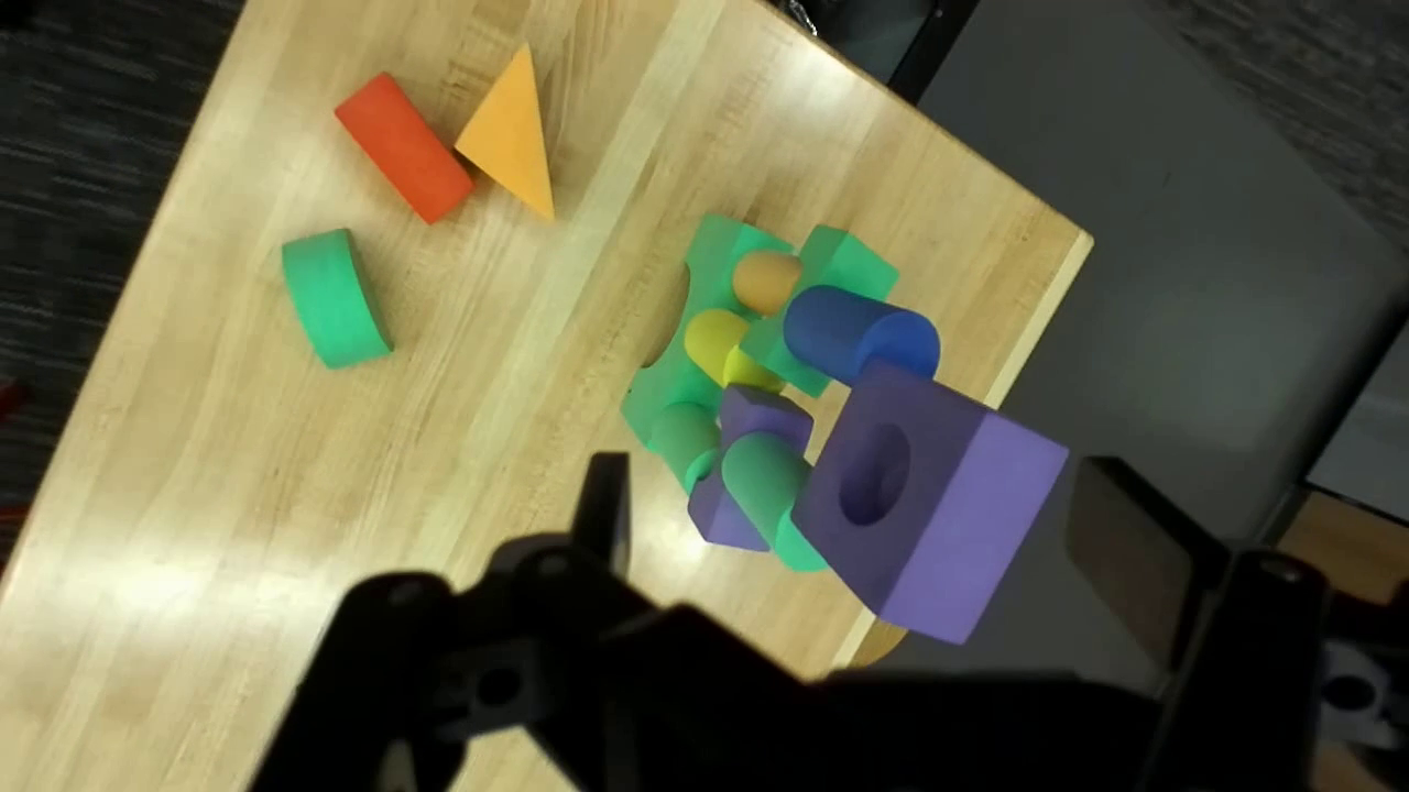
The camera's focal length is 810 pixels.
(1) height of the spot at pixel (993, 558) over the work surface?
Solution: Its height is 34.3 cm.
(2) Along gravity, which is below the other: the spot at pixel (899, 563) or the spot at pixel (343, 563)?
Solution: It's the spot at pixel (343, 563).
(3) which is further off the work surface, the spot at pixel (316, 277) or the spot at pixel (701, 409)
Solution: The spot at pixel (701, 409) is higher.
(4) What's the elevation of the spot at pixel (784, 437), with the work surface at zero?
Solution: Its height is 20.0 cm.
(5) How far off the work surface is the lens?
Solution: The camera is at 53.7 cm.
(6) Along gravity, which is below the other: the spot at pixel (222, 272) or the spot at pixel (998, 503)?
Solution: It's the spot at pixel (222, 272).
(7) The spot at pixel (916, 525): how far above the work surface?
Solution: It's 33.7 cm up.
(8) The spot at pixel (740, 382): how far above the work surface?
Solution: Its height is 16.2 cm.
